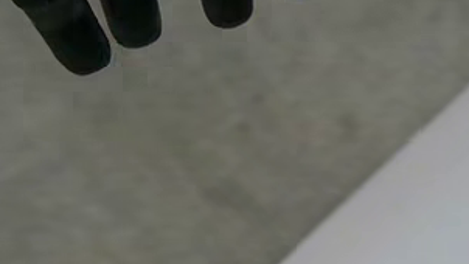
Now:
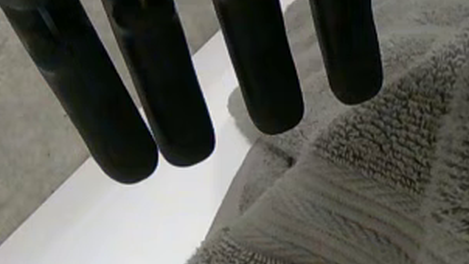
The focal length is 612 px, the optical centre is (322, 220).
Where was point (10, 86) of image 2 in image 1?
out of view
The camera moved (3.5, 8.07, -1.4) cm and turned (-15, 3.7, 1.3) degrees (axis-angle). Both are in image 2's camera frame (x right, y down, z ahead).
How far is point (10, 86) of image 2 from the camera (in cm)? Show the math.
In image 1: out of view, so can't triangulate
Depth: about 64.4 cm
